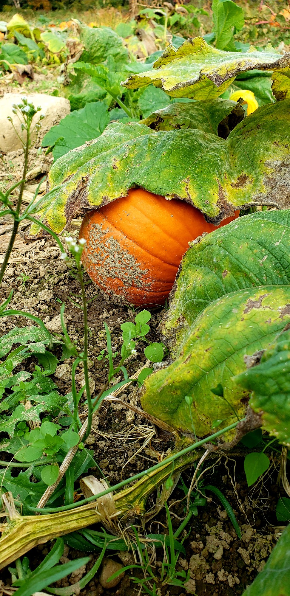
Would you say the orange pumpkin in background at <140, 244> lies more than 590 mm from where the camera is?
yes
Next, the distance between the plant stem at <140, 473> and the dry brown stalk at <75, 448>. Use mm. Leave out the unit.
102
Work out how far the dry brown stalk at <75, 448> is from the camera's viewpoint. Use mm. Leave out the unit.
658
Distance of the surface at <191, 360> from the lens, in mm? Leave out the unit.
605
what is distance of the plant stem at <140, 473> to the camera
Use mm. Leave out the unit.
587
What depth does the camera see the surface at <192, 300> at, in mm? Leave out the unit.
685
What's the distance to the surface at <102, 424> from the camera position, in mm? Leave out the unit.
737
